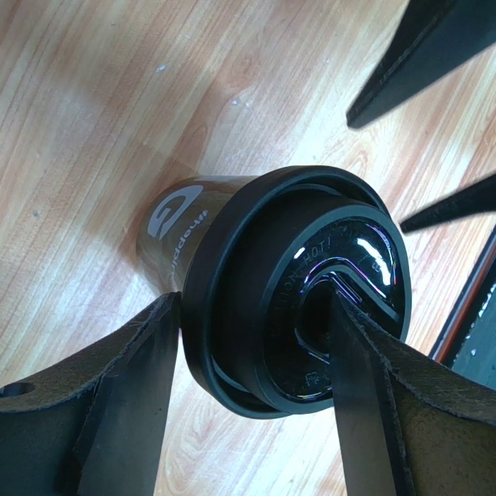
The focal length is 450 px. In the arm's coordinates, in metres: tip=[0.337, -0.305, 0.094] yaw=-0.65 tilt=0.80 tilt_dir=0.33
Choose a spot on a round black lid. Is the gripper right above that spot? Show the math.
Round black lid: pixel (294, 290)
Spot straight below the gripper: (252, 309)
Offset right in the picture ~ 0.001 m
Offset up in the picture ~ 0.013 m
Picture right, in the arm's axes = (cos(yaw), sin(yaw)) = (cos(-0.65), sin(-0.65)) = (0.796, -0.605)
Picture up, in the arm's axes = (-sin(yaw), cos(yaw)) = (0.605, 0.796)
Move = offset right * picture right + offset up * picture up = 0.001 * (0.796, -0.605) + 0.013 * (0.605, 0.796) = (0.009, 0.010) m
New position = tip + move = (0.337, -0.305) + (0.009, 0.010) = (0.346, -0.295) m
Distance to move = sqrt(0.009**2 + 0.010**2) = 0.013 m
Lined up (within 0.02 m)? 0.013 < 0.02, so yes
